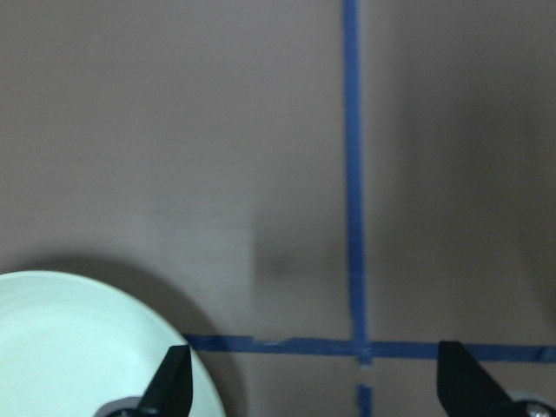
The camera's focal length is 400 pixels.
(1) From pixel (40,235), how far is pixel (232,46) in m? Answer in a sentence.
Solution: It comes to 0.165 meters.
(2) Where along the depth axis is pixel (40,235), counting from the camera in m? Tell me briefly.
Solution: Looks like 0.248 meters.
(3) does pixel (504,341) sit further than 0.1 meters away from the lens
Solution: Yes
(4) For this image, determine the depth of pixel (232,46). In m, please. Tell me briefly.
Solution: Estimated at 0.243 meters.
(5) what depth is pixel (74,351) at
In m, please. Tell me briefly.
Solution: About 0.242 meters from the camera.
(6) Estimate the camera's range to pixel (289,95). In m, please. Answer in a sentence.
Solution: It's roughly 0.241 meters from the lens.
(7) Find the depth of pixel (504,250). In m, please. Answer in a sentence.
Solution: Pixel (504,250) sits about 0.234 meters away.
